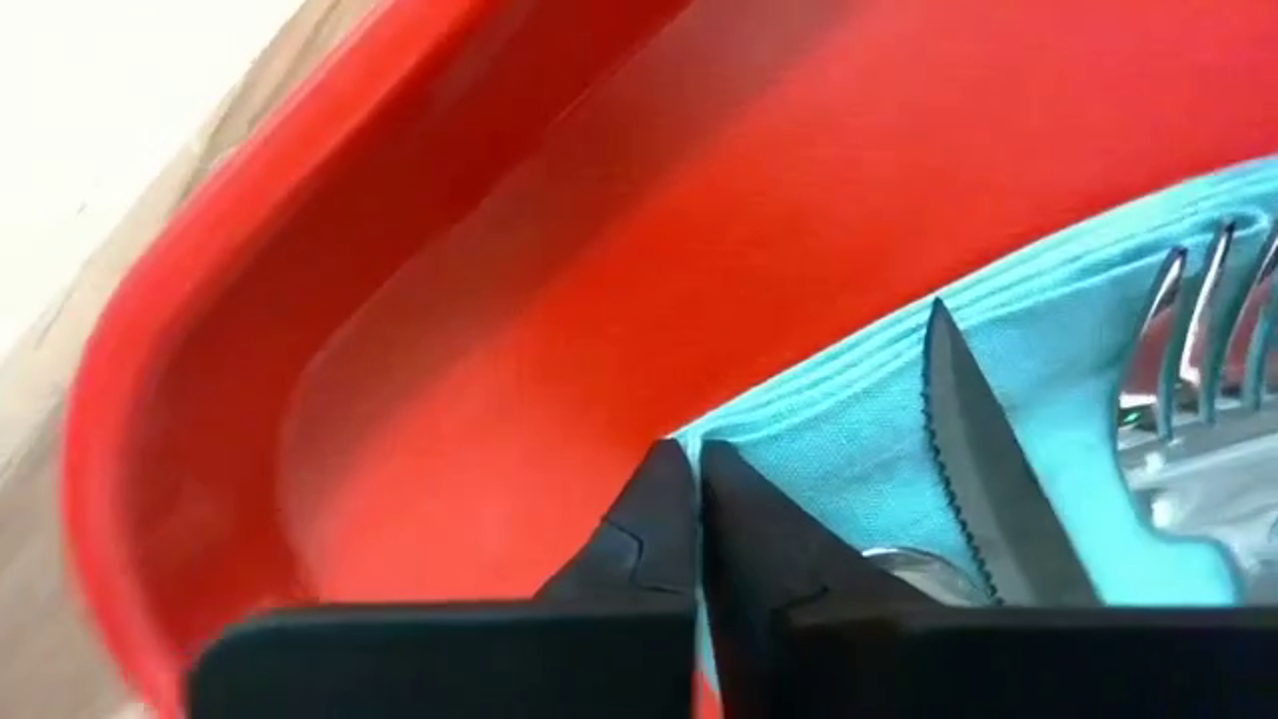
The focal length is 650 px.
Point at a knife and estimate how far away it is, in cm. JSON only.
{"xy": [983, 470], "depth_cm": 11.7}
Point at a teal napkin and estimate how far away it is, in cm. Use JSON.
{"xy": [801, 432], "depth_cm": 11.6}
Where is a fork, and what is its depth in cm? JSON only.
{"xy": [1205, 300], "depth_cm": 11.0}
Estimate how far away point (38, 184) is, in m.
0.11
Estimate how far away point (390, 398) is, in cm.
11.5
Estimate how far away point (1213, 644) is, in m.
0.04
